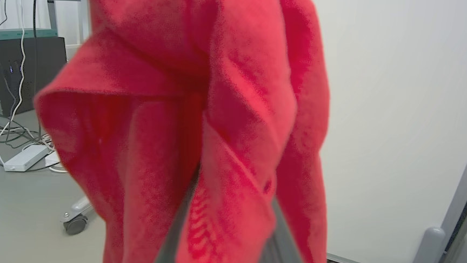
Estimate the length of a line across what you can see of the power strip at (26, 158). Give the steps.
Real span ~ 18.6 cm
Edge pixels: (8, 171), (45, 145)
Span in the image = sqrt((45 - 8)**2 + (171 - 145)**2) = 45 px
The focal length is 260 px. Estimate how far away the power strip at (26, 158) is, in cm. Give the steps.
Depth = focal length * real span / span in the image = 260 * 18.6 / 45 = 107.5 cm
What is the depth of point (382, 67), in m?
0.53
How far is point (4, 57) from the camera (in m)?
1.45
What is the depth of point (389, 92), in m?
0.54
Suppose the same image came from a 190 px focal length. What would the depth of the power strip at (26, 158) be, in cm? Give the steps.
Depth = focal length * real span / span in the image = 190 * 18.6 / 45 = 78.5 cm
